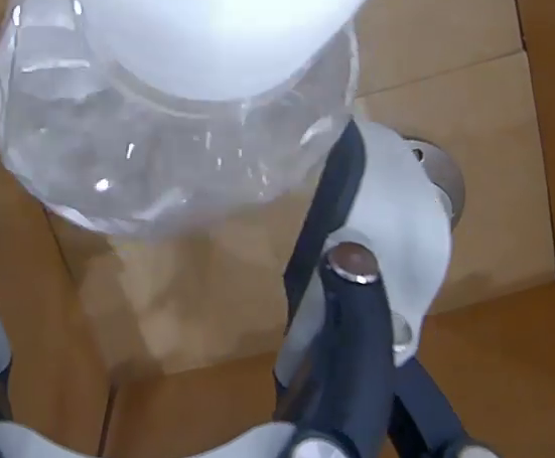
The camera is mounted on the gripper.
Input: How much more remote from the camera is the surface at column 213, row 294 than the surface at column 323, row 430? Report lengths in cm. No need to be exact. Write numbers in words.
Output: eighteen centimetres
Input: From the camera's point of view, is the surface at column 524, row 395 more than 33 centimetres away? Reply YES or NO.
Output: NO
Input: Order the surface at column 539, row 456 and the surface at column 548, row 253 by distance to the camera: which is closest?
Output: the surface at column 539, row 456
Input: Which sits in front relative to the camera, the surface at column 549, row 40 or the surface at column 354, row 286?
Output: the surface at column 354, row 286
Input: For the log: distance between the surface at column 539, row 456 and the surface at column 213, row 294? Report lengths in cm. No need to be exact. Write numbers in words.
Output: fourteen centimetres
